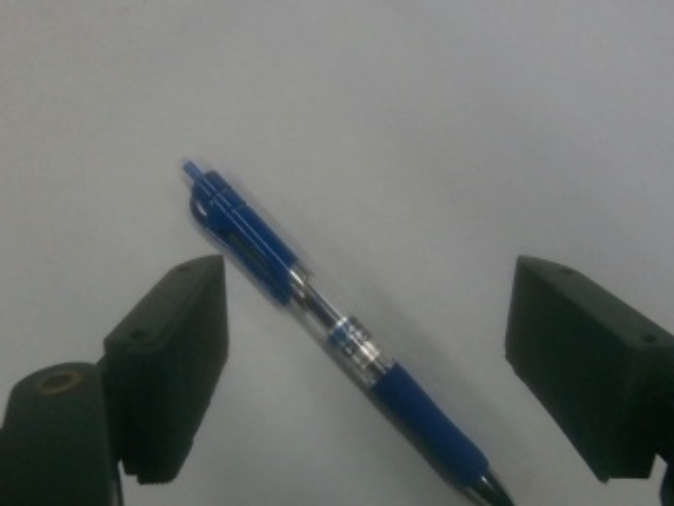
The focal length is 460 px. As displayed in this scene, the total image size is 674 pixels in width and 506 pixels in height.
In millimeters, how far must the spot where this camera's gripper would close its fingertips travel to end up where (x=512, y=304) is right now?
35

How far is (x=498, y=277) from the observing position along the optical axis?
0.509 feet

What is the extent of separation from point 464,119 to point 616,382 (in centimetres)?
12.1

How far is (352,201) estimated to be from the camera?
0.161 m

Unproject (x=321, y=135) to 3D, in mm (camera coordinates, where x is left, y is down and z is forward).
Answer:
(6, -43, 167)

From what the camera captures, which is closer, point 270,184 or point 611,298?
point 611,298

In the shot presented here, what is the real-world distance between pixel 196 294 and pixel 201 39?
135mm

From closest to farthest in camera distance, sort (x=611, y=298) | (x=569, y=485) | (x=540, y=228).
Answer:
1. (x=611, y=298)
2. (x=569, y=485)
3. (x=540, y=228)

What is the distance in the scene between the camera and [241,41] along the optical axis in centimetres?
17.6

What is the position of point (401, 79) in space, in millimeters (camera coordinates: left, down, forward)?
(-24, -66, 174)

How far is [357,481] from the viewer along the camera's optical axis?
0.138 m

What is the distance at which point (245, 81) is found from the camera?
172 millimetres

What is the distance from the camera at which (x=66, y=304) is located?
0.490ft

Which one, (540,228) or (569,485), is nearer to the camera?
(569,485)

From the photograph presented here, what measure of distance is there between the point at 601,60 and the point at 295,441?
0.588 ft

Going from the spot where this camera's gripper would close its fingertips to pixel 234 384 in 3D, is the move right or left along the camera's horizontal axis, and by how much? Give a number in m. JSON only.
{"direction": "left", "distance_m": 0.039}

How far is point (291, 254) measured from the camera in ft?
0.481

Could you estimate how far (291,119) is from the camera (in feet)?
0.553

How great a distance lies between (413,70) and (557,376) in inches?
5.07

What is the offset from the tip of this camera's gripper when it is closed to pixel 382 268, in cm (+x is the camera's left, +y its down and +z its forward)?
(-0.9, -0.1, 4.3)

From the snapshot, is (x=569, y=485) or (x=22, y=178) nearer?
(x=569, y=485)

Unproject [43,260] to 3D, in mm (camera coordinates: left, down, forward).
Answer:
(100, 3, 153)

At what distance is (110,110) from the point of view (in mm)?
168

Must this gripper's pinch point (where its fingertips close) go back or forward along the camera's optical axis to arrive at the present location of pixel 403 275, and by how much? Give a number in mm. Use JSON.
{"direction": "forward", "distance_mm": 42}

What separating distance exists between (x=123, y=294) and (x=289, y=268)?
0.188ft

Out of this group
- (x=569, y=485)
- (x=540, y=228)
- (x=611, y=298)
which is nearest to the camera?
(x=611, y=298)

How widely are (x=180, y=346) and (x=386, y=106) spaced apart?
129 mm
